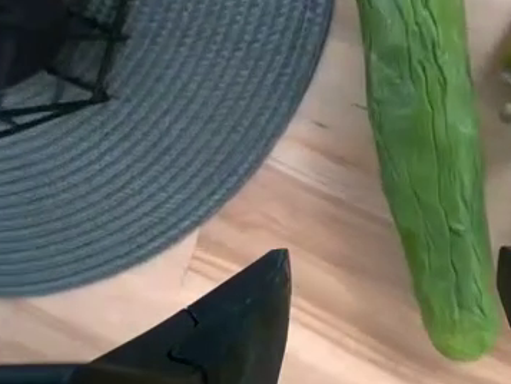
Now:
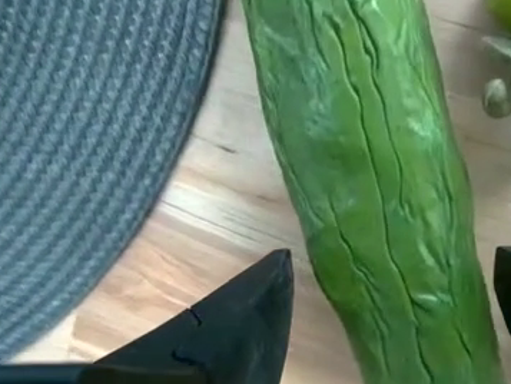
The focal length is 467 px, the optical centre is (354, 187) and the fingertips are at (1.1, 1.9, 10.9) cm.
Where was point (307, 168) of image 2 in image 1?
[394, 147]
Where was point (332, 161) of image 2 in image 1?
[411, 144]
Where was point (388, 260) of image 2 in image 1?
[438, 203]
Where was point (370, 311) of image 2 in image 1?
[423, 234]
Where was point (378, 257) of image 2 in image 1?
[432, 202]
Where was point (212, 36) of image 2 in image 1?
[318, 47]
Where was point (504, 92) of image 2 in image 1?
out of view
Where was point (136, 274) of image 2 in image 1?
[249, 207]
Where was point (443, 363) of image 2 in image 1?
[463, 264]
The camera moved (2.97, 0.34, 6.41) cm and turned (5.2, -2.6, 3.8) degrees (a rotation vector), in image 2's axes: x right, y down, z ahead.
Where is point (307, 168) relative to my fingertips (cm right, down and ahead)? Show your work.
Match in image 1: (394, 147)
Lens distortion: small
Without the rotation = (394, 147) rotated by (-5.2, 2.6, -3.8) degrees = (414, 186)
Disparity in x = 414 - 307 = 107 px
Pixels from centre = 414 - 354 = 60 px
Depth = (focal length × move right - pixels from centre × move ahead) / disparity = (467 × 2.97 - 60 × 6.41) / 107 = (1386.99 - 384.6) / 107 = 1002.39 / 107 = 9.4 cm
Right of the camera = (x - centre x) × depth / focal length = (307 - 354) × 9.4 / 467 = -0.9 cm
Down from the camera = (y - centre y) × depth / focal length = (168 - 187) × 9.4 / 467 = -0.4 cm
From the fingertips = (right, down, depth) - fingertips = (-0.9, -0.4, 9.4) - (1.1, 1.9, 10.9) = (-2.0, -2.3, -1.5) cm
Would closing now pinch that exact spot? no
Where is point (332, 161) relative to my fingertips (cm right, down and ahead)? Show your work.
Match in image 1: (411, 144)
Lens distortion: small
Without the rotation = (411, 144) rotated by (-5.2, 2.6, -3.8) degrees = (431, 182)
Disparity in x = 431 - 332 = 99 px
Pixels from centre = 431 - 354 = 77 px
Depth = (focal length × move right - pixels from centre × move ahead) / disparity = (467 × 2.97 - 77 × 6.41) / 99 = (1386.99 - 493.57) / 99 = 893.42 / 99 = 9.0 cm
Right of the camera = (x - centre x) × depth / focal length = (332 - 354) × 9.0 / 467 = -0.4 cm
Down from the camera = (y - centre y) × depth / focal length = (161 - 187) × 9.0 / 467 = -0.5 cm
From the fingertips = (right, down, depth) - fingertips = (-0.4, -0.5, 9.0) - (1.1, 1.9, 10.9) = (-1.5, -2.4, -1.9) cm
Would closing now pinch that exact spot? no
